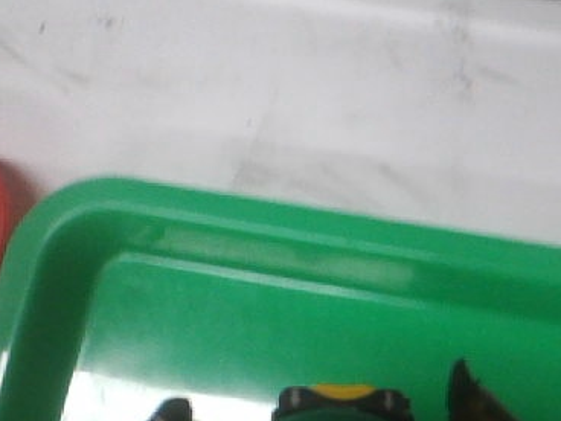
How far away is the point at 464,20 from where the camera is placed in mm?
310

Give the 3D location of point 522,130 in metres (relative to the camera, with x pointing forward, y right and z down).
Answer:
(0.293, 0.095, -0.031)

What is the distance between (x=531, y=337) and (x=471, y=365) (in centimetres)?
2.4

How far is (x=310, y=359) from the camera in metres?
0.28

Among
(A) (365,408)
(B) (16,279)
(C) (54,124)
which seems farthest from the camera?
(C) (54,124)

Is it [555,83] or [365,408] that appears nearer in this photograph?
[365,408]

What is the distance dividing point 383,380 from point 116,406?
0.323 ft

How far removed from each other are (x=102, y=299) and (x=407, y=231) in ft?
0.39

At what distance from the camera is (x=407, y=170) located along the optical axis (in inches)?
11.55

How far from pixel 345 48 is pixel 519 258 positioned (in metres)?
0.12

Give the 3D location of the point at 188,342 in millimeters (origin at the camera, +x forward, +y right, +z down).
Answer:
(281, -35, 50)

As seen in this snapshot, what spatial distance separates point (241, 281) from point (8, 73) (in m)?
0.13

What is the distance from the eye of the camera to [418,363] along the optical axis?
0.888 ft

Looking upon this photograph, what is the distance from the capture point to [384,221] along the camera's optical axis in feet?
0.84

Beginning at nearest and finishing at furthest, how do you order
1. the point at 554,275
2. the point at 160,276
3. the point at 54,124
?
the point at 554,275, the point at 160,276, the point at 54,124

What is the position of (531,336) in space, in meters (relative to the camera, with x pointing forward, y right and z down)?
(0.270, 0.092, 0.046)

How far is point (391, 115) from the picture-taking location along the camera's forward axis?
30.1 centimetres

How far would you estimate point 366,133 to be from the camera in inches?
11.79

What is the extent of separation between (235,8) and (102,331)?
14.4cm

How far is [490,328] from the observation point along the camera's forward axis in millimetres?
272

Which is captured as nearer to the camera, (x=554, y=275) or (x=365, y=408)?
(x=365, y=408)

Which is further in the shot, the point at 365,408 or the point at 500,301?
the point at 500,301

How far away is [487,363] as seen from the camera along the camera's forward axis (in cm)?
26.8
